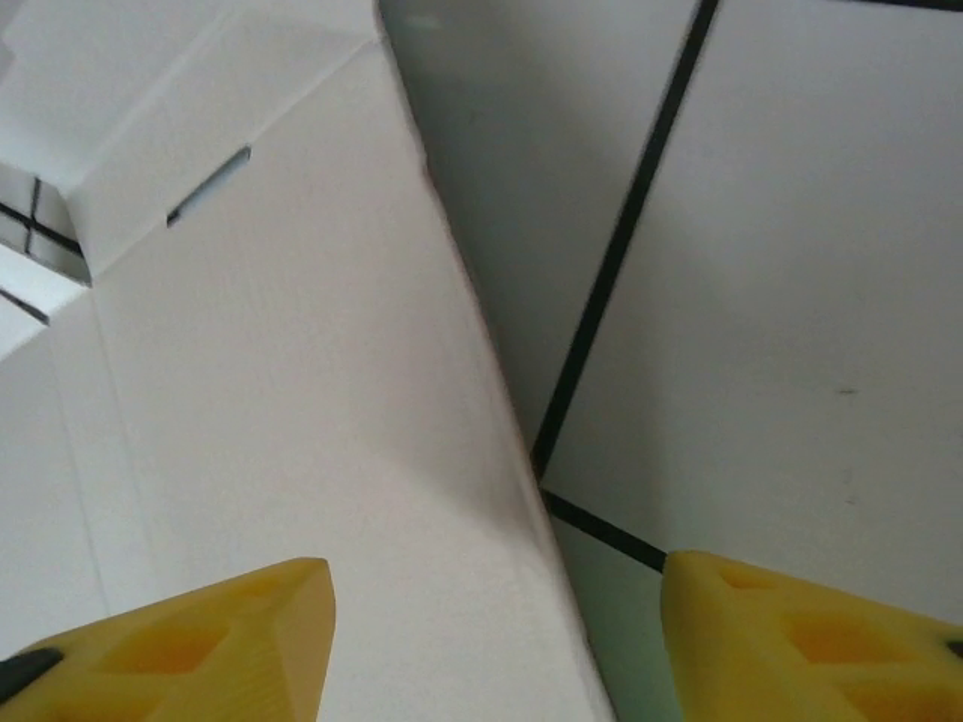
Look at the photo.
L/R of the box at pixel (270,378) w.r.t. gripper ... Left.
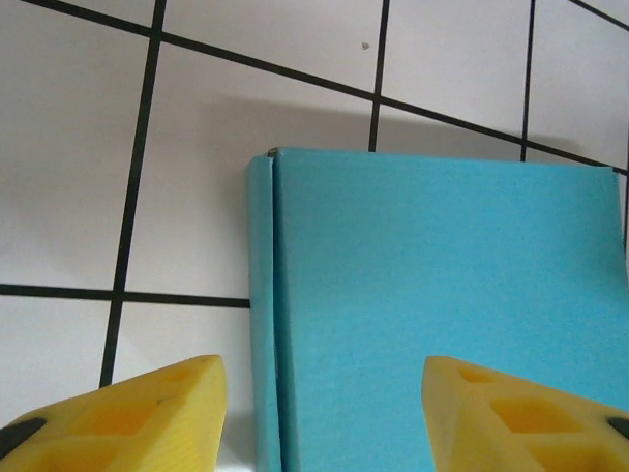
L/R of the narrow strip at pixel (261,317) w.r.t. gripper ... Left.
